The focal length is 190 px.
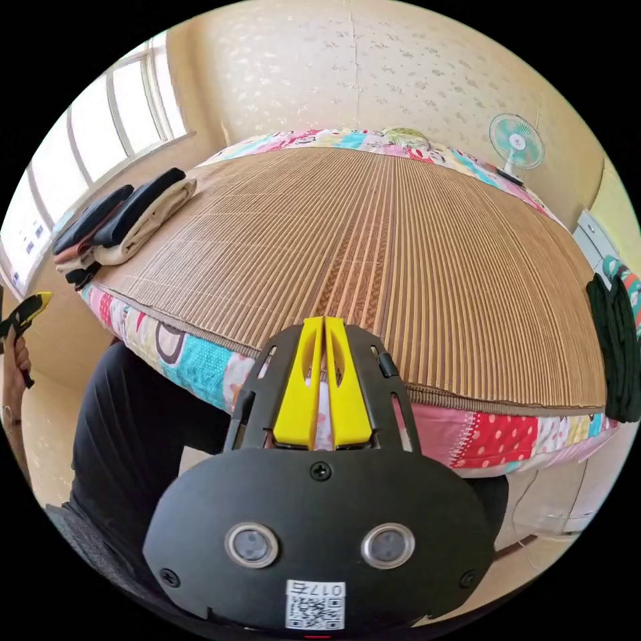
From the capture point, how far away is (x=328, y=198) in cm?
33.4

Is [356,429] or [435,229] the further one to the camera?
[435,229]

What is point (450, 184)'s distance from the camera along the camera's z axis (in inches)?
15.92

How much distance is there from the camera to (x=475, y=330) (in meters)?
0.173

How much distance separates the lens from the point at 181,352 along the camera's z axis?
0.190m

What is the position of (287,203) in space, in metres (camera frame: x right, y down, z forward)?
(-0.068, -0.252, 0.331)

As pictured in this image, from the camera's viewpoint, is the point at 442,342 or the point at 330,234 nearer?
the point at 442,342

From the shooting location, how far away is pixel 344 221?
11.35 inches

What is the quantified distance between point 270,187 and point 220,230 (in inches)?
7.72

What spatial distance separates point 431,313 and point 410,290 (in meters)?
0.038

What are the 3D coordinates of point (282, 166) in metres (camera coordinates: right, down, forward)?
(-0.129, -0.535, 0.484)

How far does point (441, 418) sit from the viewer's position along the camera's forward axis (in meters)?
0.137

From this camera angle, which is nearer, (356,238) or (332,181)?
(356,238)

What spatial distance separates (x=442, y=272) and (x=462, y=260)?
0.063 m

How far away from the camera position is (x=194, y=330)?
19.5 cm

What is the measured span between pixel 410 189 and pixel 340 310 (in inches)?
16.39

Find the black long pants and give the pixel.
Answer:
(617, 347)

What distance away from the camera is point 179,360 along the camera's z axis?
18.9cm
